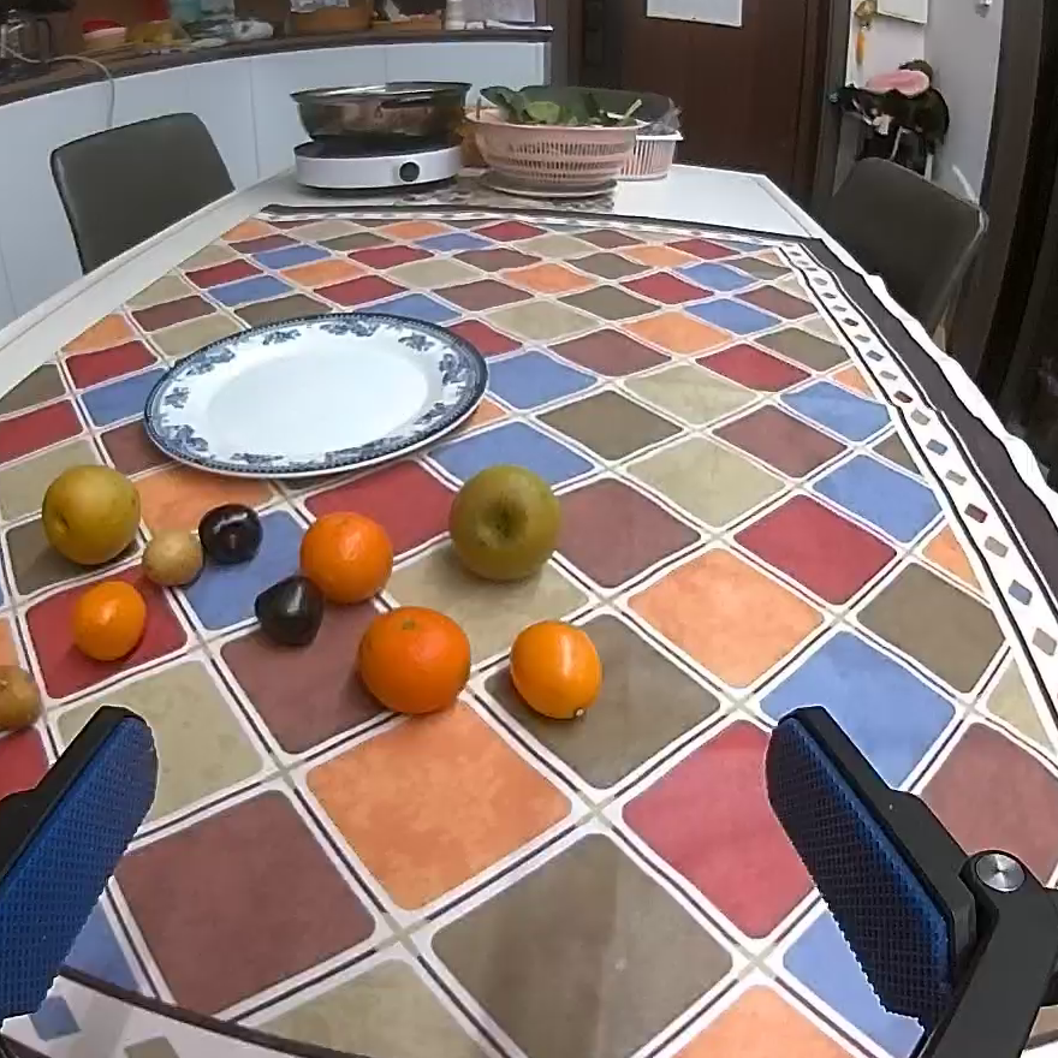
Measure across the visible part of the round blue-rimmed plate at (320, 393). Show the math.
Real size: about 21.9 cm
Opposite edges: (146, 424), (486, 367)
Apparent size = sqrt((486 - 146)^2 + (424 - 367)^2) = 345 px
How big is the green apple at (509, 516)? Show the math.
Real size: about 4.8 cm
Opposite edges: (464, 562), (544, 482)
Apparent size = sqrt((544 - 464)^2 + (562 - 482)^2) = 113 px
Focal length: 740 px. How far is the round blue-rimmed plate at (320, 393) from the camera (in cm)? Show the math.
Depth = focal length * real size / apparent size = 740 * 21.9 / 345 = 47.0 cm
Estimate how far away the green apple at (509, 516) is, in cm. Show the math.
Depth = focal length * real size / apparent size = 740 * 4.8 / 113 = 31.4 cm
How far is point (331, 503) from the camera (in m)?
0.379
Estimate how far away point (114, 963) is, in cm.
17.8
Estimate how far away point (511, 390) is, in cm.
48.0
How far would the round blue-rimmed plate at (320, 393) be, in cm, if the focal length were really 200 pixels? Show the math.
Depth = focal length * real size / apparent size = 200 * 21.9 / 345 = 12.7 cm
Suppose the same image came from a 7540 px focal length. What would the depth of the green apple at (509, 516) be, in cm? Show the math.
Depth = focal length * real size / apparent size = 7540 * 4.8 / 113 = 320.3 cm
